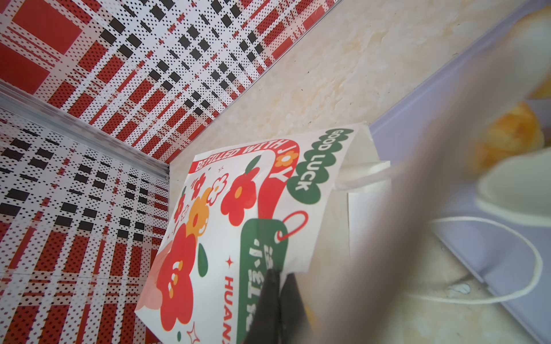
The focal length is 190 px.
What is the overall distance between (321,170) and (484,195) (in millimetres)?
208

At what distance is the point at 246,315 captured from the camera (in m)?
0.099

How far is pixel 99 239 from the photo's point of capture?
40.1 centimetres

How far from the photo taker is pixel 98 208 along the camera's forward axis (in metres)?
0.434

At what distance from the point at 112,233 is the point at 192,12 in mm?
504

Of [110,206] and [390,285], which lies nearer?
[390,285]

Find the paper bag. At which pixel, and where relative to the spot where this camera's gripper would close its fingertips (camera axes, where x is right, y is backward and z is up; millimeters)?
(238, 208), offset (-27, -36, 27)

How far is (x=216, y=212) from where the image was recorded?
0.487 ft

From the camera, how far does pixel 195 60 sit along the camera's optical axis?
51.0cm

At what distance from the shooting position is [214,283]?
12.5 centimetres

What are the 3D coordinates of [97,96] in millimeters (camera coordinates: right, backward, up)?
(-447, -473, 169)

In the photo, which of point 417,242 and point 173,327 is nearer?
point 173,327

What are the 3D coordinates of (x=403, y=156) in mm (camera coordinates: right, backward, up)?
(161, -252, 17)

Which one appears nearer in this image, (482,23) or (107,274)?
(482,23)

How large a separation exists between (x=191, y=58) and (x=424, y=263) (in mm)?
608

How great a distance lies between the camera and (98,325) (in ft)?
1.069

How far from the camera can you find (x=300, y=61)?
0.475 m

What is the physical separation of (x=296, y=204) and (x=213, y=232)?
0.252ft
